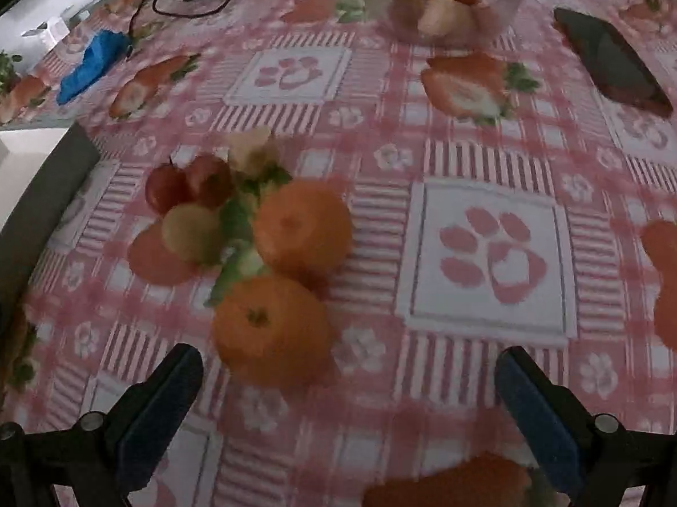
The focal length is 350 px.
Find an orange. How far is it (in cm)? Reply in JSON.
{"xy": [271, 328], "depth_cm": 9.8}
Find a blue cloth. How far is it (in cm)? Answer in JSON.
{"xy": [109, 44], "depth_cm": 27.4}
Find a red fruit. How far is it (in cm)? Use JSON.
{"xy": [166, 183], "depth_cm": 14.9}
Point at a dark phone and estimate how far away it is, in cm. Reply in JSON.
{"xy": [614, 65], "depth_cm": 19.7}
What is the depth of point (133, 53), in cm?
28.8
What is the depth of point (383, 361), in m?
0.118
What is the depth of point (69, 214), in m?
0.174
